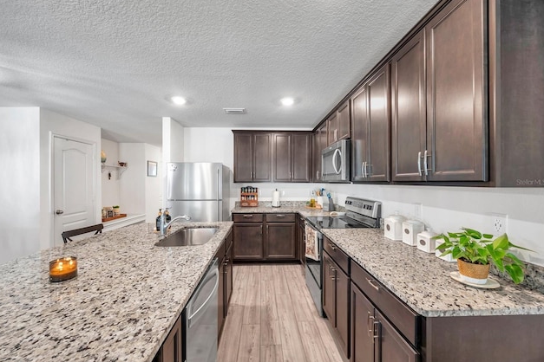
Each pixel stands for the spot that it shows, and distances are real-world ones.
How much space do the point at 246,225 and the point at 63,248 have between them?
2.41m

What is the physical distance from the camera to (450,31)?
3.65 feet

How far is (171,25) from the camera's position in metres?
1.45

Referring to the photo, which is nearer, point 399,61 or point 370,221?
point 399,61

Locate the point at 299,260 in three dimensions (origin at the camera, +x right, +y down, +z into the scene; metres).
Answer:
(0.47, 1.35, 3.70)

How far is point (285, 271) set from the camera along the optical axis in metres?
3.45

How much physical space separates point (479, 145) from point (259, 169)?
10.9ft

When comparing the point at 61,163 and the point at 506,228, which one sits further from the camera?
the point at 61,163

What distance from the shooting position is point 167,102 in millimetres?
2898

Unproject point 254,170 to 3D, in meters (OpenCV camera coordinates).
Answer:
(-0.33, -0.20, 4.08)

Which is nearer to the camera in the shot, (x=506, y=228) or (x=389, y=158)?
(x=506, y=228)

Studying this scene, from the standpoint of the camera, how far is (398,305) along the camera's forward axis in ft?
3.33

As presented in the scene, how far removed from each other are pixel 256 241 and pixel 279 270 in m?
0.61

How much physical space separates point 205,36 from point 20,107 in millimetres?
3459

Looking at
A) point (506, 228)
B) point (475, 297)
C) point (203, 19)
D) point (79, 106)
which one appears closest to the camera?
point (475, 297)

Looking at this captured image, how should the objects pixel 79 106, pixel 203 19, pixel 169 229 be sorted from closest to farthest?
pixel 203 19, pixel 169 229, pixel 79 106

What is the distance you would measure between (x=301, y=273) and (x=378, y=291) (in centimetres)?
235

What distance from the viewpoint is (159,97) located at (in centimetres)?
271

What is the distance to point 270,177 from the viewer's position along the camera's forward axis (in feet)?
13.4

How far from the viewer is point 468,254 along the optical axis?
1.05 m

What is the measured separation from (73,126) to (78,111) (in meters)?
0.59

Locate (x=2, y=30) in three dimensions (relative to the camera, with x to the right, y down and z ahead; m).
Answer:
(-1.89, -1.05, 1.50)

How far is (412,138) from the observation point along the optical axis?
4.61 ft
